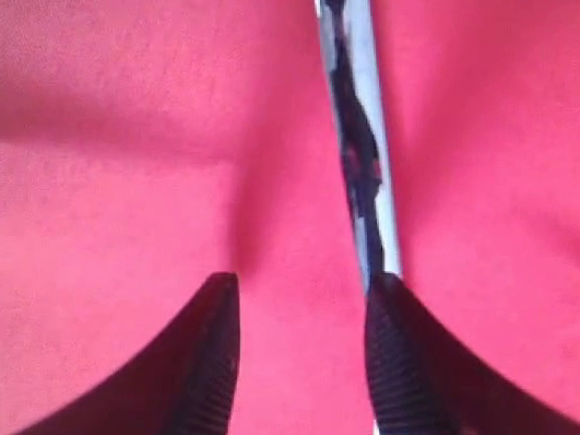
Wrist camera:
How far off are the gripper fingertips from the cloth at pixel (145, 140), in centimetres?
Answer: approx. 5.2 cm
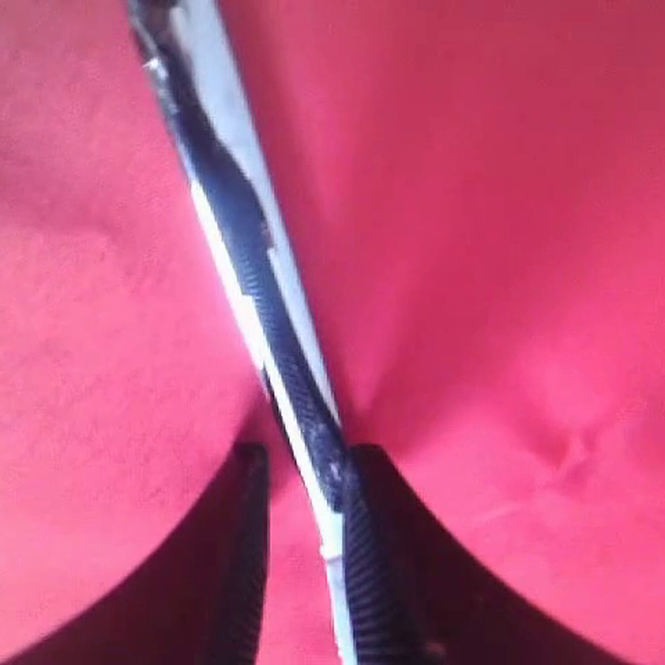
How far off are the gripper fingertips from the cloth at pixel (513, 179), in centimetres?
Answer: approx. 6.3 cm
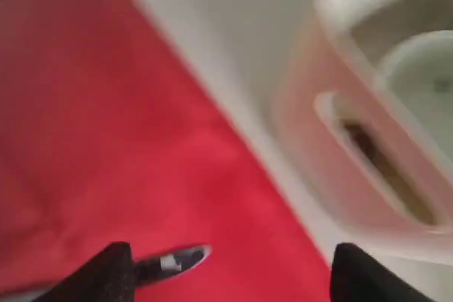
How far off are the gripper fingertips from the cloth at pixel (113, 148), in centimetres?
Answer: approx. 17.4 cm
